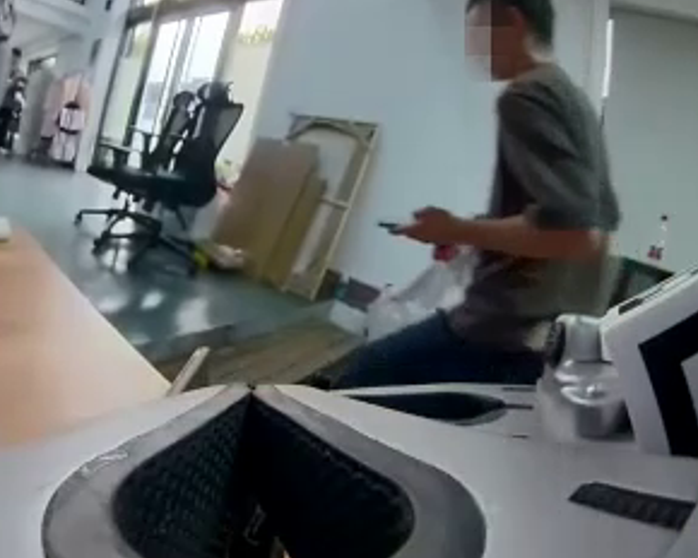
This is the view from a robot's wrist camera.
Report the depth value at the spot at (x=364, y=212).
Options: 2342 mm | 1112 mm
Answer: 2342 mm
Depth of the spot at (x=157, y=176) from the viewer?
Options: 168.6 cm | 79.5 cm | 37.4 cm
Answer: 168.6 cm
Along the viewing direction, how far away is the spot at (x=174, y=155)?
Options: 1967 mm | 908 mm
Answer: 1967 mm
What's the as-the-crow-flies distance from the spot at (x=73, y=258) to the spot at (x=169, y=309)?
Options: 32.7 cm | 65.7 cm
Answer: 65.7 cm
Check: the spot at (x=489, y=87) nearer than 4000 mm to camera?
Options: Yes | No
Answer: Yes
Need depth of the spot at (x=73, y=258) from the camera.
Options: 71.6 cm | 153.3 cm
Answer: 153.3 cm
